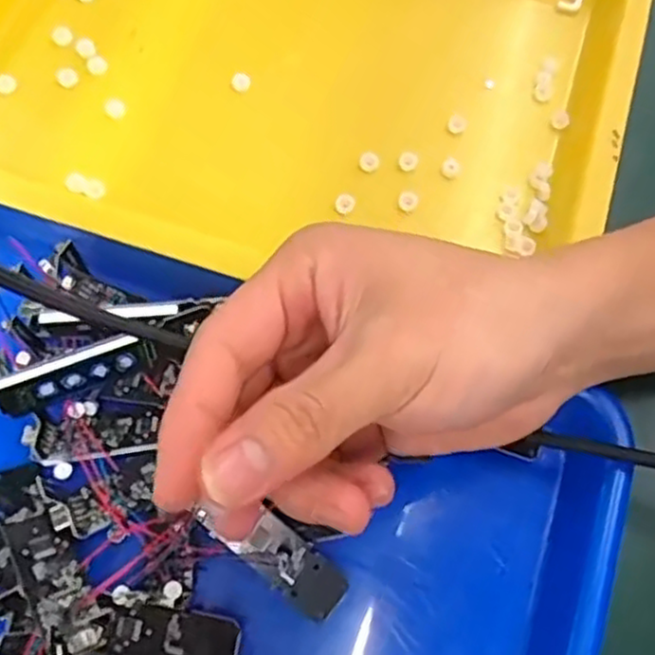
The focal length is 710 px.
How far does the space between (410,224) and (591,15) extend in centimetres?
16.5

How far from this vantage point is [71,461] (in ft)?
0.910

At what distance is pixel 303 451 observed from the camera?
17.9cm

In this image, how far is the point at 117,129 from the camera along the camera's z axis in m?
0.342

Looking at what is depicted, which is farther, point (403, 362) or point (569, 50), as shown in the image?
point (569, 50)

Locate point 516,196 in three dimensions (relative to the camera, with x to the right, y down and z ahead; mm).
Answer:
(90, -63, 326)

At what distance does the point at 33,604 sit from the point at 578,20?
1.192 ft

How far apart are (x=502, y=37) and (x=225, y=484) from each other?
11.64 inches

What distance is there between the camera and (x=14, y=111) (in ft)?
1.141

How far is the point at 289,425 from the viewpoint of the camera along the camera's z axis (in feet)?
0.587

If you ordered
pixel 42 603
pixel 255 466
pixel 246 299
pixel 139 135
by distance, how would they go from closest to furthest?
pixel 255 466 < pixel 246 299 < pixel 42 603 < pixel 139 135

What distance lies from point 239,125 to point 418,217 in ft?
0.320

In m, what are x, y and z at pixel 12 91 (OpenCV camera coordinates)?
(-0.150, -0.115, 0.352)

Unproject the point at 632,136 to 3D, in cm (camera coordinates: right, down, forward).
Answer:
(28.2, -17.7, 61.6)

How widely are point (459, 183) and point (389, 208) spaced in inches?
1.45

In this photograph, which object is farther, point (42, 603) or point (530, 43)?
point (530, 43)

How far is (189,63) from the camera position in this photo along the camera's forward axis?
0.355 metres

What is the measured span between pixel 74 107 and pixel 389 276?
223 millimetres

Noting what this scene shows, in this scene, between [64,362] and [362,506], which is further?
[64,362]

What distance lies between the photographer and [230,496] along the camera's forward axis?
6.75 inches

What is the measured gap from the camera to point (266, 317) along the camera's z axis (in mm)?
197

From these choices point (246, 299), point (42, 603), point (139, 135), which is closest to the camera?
point (246, 299)

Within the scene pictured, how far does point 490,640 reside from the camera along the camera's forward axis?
26.6 cm
